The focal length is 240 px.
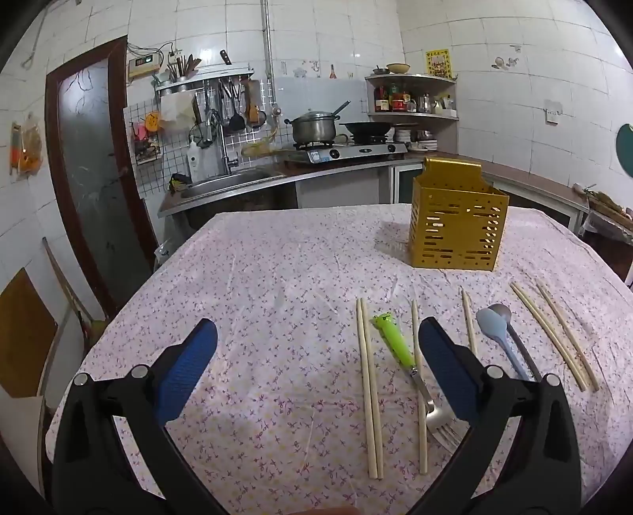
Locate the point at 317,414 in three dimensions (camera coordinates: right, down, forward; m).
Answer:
(0.001, 0.140, 0.180)

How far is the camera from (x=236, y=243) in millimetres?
471

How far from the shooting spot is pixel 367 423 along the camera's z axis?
0.17 m

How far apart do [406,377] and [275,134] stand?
157.6 cm

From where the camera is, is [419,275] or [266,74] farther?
[266,74]

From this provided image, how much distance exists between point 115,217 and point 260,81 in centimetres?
126.1

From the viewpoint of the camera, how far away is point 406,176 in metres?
1.39

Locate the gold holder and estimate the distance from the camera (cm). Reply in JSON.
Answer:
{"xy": [457, 230], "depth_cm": 32.3}

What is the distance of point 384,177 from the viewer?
1.35m

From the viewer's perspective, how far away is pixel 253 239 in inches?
19.16

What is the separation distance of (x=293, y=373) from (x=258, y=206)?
976 mm

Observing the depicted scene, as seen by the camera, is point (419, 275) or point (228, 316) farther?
point (419, 275)

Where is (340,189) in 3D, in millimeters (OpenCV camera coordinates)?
(128, -335, 1253)

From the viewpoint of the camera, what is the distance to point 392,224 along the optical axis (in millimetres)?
505

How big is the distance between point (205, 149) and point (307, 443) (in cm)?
150.7

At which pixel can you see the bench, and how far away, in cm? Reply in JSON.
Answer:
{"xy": [257, 277], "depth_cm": 37.2}

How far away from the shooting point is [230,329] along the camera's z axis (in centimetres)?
28.1

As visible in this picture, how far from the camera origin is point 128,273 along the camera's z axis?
131.2cm
